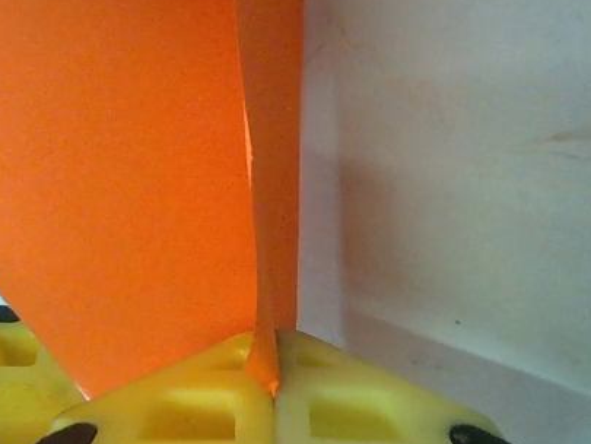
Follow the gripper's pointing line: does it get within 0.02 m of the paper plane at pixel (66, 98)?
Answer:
no
